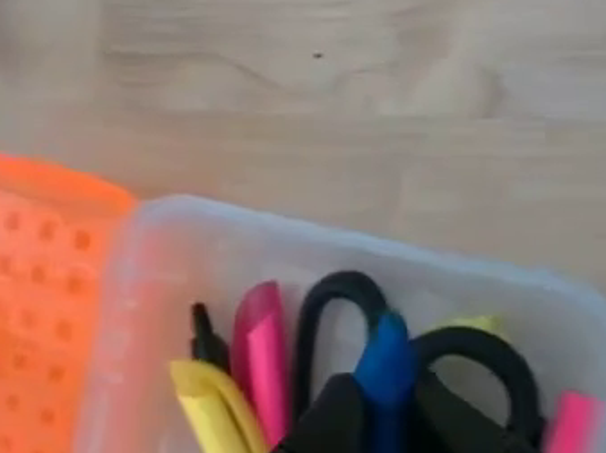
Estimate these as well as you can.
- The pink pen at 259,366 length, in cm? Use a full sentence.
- In real life, the pink pen at 259,366 is about 4.4 centimetres long.
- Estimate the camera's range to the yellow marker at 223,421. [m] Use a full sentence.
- The yellow marker at 223,421 has a depth from the camera of 0.165 metres.
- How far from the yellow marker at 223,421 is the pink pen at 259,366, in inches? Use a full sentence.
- The Euclidean distance from the pink pen at 259,366 to the yellow marker at 223,421 measures 0.7 inches.
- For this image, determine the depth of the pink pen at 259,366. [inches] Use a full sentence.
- The pink pen at 259,366 has a depth from the camera of 6.7 inches.
